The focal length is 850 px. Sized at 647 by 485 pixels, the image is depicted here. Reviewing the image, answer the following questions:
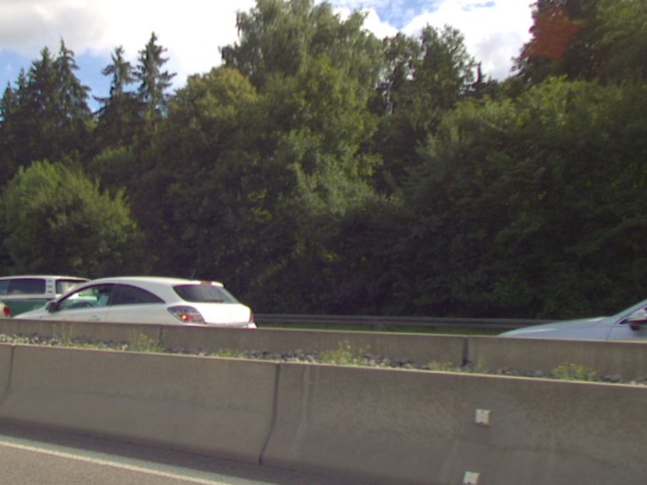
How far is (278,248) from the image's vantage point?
40.8 meters

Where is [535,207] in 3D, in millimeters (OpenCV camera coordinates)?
(9022, -1447, 39557)

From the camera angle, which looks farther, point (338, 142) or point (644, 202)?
point (338, 142)

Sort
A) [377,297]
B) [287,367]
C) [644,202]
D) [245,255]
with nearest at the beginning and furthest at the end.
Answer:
[287,367], [644,202], [377,297], [245,255]

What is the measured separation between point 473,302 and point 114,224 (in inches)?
884

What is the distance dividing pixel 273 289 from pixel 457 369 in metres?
34.1

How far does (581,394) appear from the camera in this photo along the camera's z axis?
579 cm

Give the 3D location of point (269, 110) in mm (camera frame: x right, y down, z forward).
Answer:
(-2725, -6336, 42596)

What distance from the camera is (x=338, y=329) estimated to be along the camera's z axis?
8195 millimetres

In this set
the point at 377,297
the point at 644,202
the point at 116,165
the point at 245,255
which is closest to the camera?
the point at 644,202

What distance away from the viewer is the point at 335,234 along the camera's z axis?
3977cm

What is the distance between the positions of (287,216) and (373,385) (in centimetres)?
3368

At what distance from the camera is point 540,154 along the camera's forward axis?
1326 inches

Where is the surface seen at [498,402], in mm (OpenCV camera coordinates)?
(1159, 1063, 6053)

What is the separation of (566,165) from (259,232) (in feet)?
47.9

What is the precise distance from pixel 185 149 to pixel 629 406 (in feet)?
134

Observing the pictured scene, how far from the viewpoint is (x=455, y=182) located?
3625 centimetres

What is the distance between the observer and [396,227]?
37481 millimetres

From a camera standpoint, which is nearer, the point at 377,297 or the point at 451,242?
the point at 451,242

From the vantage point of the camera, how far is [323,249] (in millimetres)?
39248

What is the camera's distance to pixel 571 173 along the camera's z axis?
33.2 metres

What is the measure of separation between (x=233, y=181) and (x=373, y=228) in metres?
7.19

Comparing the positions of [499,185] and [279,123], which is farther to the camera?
[279,123]
